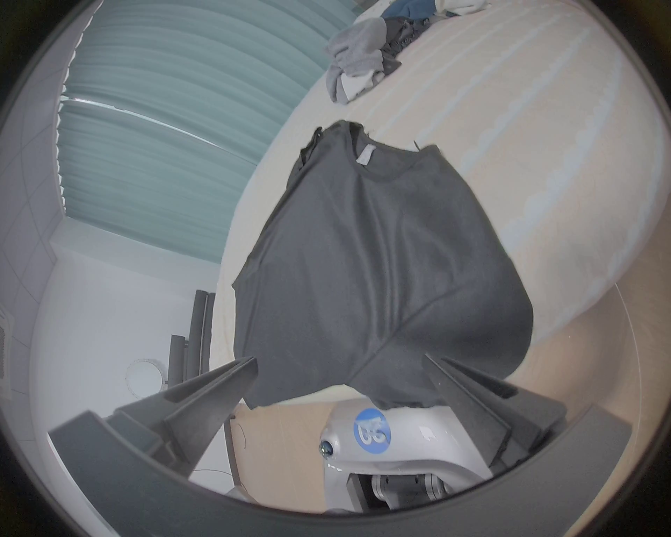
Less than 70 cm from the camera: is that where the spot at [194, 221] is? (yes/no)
no

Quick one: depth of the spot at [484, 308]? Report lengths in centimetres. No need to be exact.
10 cm

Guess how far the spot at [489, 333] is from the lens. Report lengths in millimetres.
93 mm

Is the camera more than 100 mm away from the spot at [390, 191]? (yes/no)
yes

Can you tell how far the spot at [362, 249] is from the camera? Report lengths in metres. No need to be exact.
0.19 m

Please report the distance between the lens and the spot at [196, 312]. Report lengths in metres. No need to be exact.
1.87 m

